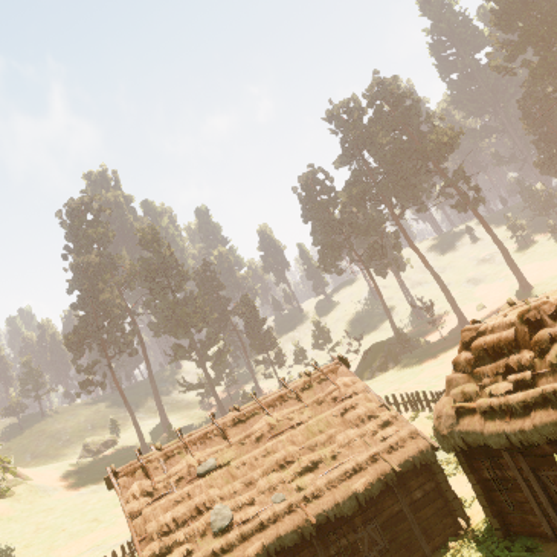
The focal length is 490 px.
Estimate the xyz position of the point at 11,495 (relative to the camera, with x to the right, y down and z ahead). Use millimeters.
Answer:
(-30921, 24696, 55095)

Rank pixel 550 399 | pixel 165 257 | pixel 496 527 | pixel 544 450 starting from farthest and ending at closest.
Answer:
pixel 165 257 → pixel 496 527 → pixel 544 450 → pixel 550 399

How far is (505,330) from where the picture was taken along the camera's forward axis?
56.2 feet

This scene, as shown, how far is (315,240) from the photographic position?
3024 inches

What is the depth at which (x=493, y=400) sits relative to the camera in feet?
54.4

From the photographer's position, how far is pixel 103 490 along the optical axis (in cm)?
5549

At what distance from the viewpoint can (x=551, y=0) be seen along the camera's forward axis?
66.3 m

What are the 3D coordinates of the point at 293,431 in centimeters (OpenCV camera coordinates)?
(50, 672, 2275)

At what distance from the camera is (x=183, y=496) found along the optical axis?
20.4 meters

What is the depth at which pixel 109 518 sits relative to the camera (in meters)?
45.8

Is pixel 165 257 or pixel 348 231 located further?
pixel 165 257

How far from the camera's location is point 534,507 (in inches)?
663

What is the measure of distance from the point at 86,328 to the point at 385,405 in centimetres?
5340

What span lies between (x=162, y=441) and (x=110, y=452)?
29.9 ft

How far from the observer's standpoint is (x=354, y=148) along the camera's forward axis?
7506 cm

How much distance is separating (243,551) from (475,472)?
8.64m

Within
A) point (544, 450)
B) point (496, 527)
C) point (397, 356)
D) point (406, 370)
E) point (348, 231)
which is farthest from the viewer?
point (348, 231)

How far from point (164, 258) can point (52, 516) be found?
1513 inches

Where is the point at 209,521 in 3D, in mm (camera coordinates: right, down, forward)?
(-2791, 9215, 19404)

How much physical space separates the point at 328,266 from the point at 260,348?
16.3m

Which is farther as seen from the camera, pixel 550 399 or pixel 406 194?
pixel 406 194

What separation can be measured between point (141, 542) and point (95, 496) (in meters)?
39.2

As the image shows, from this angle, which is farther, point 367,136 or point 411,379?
point 367,136
